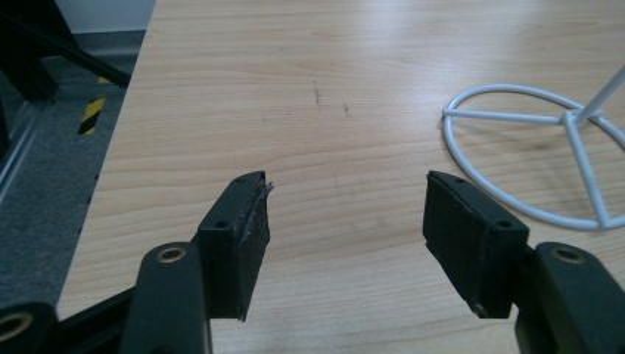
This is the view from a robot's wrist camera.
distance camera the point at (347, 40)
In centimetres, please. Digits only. 30.8
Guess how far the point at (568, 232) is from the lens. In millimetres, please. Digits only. 183
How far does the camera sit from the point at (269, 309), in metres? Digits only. 0.151
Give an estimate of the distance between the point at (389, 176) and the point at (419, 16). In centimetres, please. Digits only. 23.6
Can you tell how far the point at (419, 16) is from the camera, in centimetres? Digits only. 34.7
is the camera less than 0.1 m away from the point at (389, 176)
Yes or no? no
